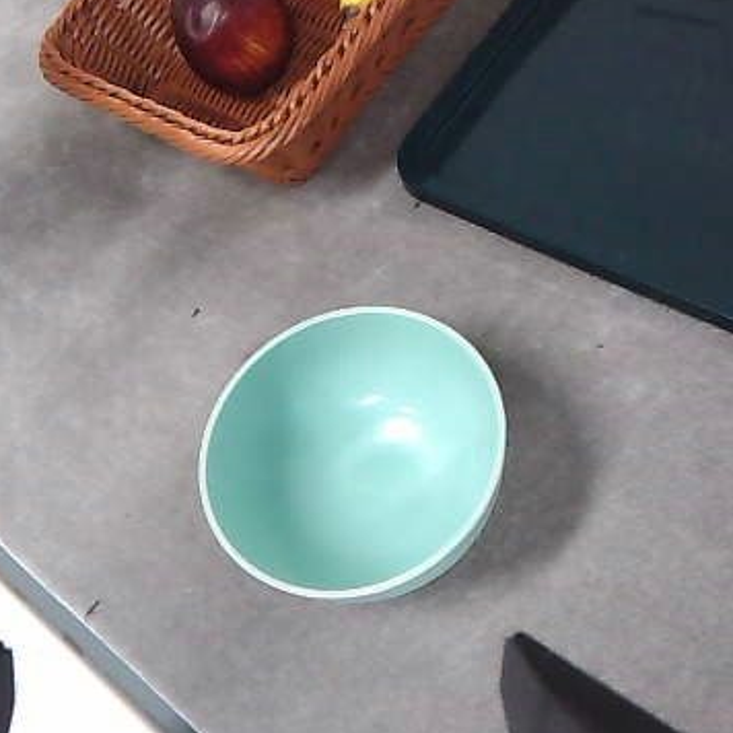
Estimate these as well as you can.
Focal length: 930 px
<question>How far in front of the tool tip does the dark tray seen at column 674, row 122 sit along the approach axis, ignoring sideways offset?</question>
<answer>0.330m.</answer>
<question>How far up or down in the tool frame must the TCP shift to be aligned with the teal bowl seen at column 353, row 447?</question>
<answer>Down: 0.076m.</answer>
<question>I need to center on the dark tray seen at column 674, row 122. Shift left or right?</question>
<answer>Right.</answer>
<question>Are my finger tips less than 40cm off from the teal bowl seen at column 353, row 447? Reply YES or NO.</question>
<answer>YES.</answer>
